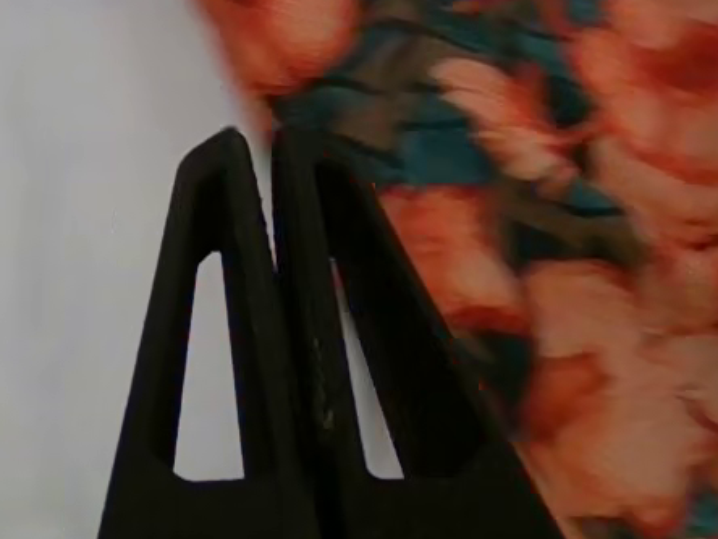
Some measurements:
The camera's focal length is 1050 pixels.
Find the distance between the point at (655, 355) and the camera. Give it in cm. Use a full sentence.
The camera is separated from the point at (655, 355) by 40.9 centimeters.
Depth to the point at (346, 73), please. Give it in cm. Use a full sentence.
The point at (346, 73) lies at roughly 39.9 centimeters from the camera.
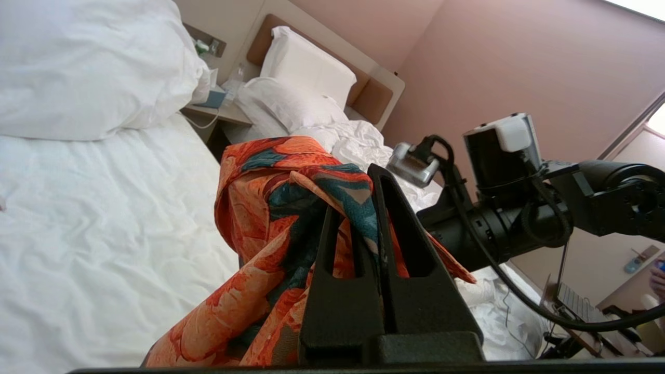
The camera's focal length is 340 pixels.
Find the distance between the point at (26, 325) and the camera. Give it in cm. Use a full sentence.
The camera is separated from the point at (26, 325) by 40.6 centimeters.
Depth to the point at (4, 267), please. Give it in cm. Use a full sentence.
The point at (4, 267) lies at roughly 44.0 centimeters from the camera.
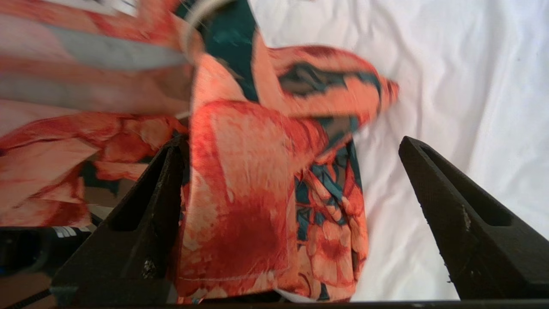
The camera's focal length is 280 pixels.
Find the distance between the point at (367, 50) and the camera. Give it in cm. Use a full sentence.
The camera is separated from the point at (367, 50) by 39.2 centimeters.
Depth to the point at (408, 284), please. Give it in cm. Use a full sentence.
The point at (408, 284) lies at roughly 39.8 centimeters from the camera.
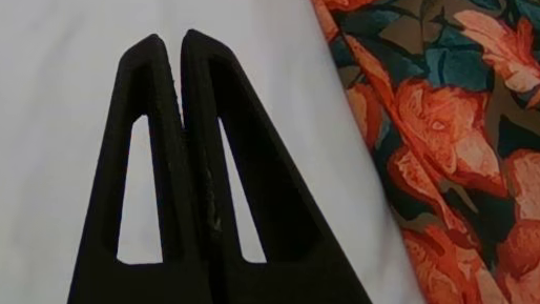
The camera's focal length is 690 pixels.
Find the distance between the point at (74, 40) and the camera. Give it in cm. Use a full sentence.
The camera is separated from the point at (74, 40) by 37.0 centimeters.
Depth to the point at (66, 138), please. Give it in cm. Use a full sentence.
The point at (66, 138) lies at roughly 34.8 centimeters from the camera.
